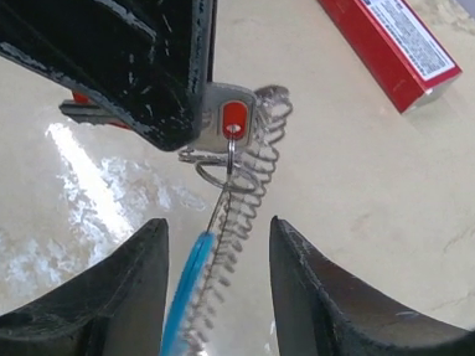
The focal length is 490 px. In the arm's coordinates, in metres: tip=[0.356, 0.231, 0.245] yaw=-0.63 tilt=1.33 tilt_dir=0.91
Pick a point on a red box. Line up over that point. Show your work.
Red box: at (392, 41)
Where the gripper would land: (172, 332)
Error right in the picture ≈ 0.183 m
Error up in the picture ≈ 0.247 m
Picture right, in the arm's axes = (cos(yaw), sin(yaw)) = (cos(-0.63), sin(-0.63)) = (0.808, -0.589)
Picture up, in the arm's axes = (-sin(yaw), cos(yaw)) = (0.589, 0.808)
Move = error right * picture right + error up * picture up = 0.183 * (0.808, -0.589) + 0.247 * (0.589, 0.808) = (0.293, 0.092) m
New position = tip + move = (0.356, 0.231) + (0.293, 0.092) = (0.649, 0.323) m
Distance to move = sqrt(0.293^2 + 0.092^2) = 0.307 m
Lined up before the move (within 0.02 m)? 0.307 >= 0.02, so no
